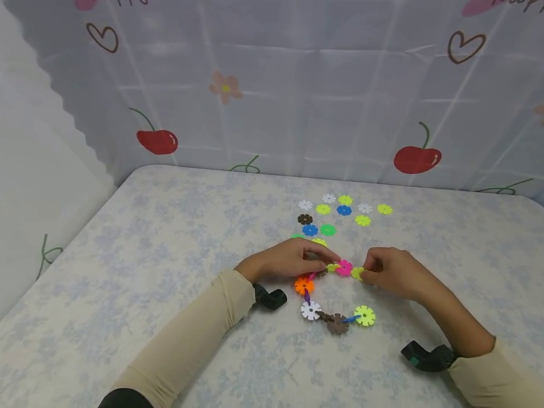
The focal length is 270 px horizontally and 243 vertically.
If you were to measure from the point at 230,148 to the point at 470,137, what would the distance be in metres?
0.520

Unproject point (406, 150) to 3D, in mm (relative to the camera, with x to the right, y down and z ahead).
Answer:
(297, -130, 592)

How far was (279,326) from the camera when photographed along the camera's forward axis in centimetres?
42.5

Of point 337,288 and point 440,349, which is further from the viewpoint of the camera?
point 337,288

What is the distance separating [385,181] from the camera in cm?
66.3

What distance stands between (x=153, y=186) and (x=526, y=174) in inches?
34.09

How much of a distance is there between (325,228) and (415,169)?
0.275m

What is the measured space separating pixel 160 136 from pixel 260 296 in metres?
0.491

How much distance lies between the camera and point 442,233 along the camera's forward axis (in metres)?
0.553

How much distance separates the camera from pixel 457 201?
0.607m

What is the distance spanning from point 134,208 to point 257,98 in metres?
0.386

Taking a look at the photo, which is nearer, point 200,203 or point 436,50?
point 436,50

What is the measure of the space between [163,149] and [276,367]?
589 millimetres

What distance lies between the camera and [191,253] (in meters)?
0.531

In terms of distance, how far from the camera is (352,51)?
17.82 inches

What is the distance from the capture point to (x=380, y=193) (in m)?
0.638

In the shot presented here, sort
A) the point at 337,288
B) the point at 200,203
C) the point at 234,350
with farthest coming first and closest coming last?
the point at 200,203 → the point at 337,288 → the point at 234,350

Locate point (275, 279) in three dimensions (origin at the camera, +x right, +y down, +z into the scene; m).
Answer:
(0.006, 0.152, 0.487)

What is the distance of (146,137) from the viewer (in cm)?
66.4

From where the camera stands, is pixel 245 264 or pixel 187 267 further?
pixel 187 267

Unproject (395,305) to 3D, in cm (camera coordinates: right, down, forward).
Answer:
(20.4, 18.7, 44.4)

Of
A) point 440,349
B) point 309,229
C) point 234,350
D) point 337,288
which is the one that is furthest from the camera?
point 309,229

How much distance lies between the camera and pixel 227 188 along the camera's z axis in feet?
2.192
